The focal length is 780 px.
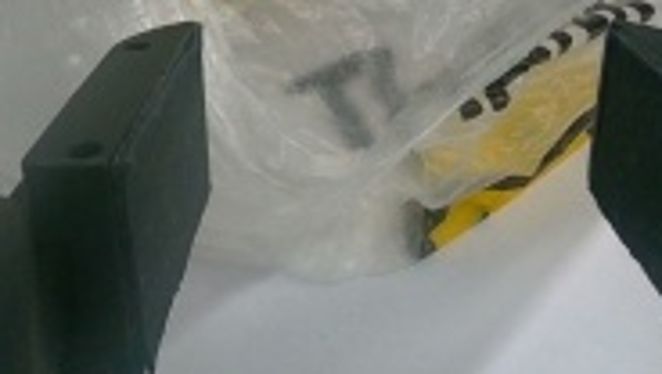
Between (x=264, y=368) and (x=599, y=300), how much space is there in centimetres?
9.0

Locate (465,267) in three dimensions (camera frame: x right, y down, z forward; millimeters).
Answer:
(35, 21, 205)

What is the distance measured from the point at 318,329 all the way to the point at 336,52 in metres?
0.07

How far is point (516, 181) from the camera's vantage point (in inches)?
7.98

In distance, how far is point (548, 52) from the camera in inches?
7.48

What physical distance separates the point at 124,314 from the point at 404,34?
0.321ft

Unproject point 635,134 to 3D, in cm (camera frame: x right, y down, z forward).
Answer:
(3.9, -0.7, 9.8)

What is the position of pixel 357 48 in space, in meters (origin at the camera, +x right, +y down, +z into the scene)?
(0.006, -0.029, 0.161)

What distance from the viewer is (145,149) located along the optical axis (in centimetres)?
8.2

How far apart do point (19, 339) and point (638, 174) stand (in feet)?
0.24

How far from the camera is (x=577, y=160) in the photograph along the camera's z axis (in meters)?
0.24

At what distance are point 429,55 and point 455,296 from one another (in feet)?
0.22

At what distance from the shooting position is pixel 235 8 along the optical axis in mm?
151

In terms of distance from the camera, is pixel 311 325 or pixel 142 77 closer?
pixel 142 77

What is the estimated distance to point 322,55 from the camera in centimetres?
16.0

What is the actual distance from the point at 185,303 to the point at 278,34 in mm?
68

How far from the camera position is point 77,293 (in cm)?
8.0

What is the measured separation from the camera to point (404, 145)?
0.15 m

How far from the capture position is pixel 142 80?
9.1 cm

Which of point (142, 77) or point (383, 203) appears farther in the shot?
point (383, 203)
